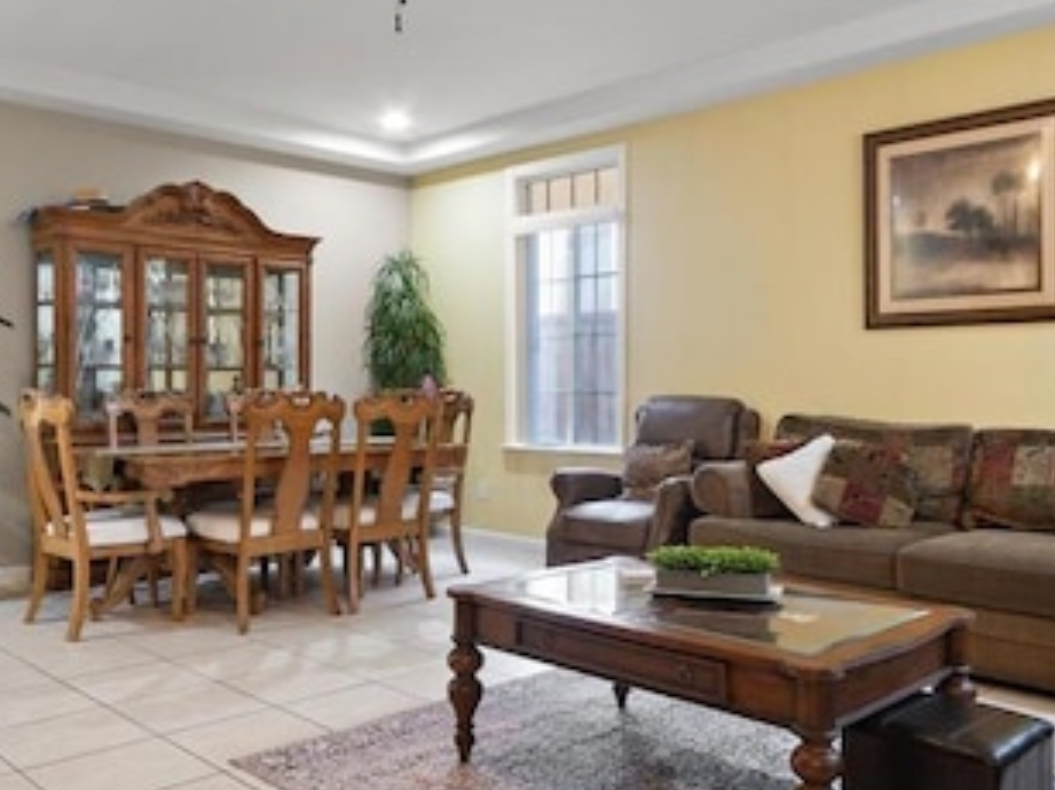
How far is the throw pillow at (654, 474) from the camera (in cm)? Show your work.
Edge pixels: (623, 469), (692, 469)
True size ≈ 36.4 cm
Size in pixels = 692 − 623 = 69 px
Focal length ≈ 1010 px
Distance = focal length × true size ÷ size in pixels = 1010 × 36.4 ÷ 69 = 532.8 cm
